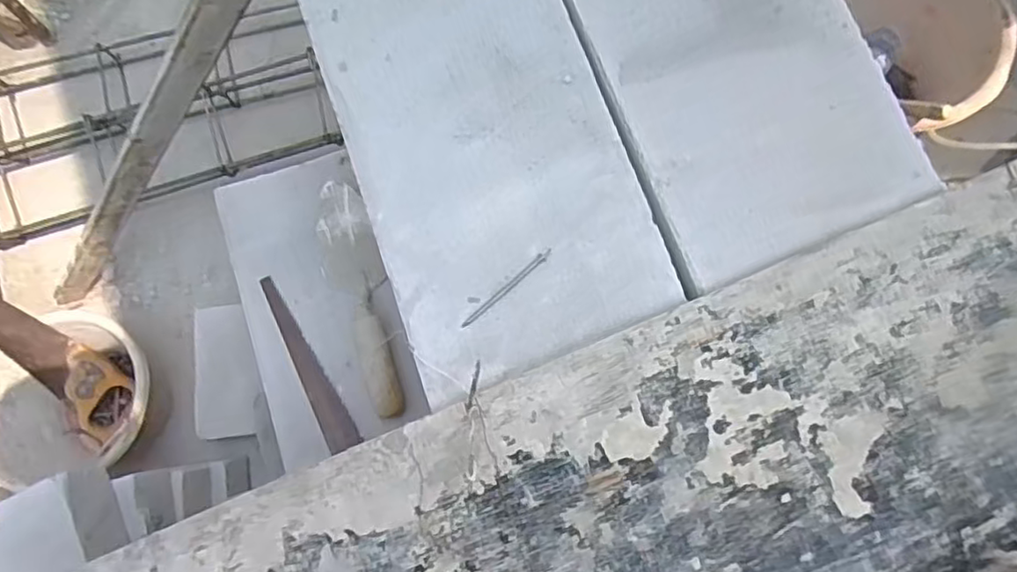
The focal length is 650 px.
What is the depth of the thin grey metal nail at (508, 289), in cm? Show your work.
Edges: (461, 328), (550, 250)
Real size: about 8.5 cm
Apparent size = sqrt((550 - 461)^2 + (328 - 250)^2) = 118 px
Distance = focal length * real size / apparent size = 650 * 8.5 / 118 = 46.8 cm
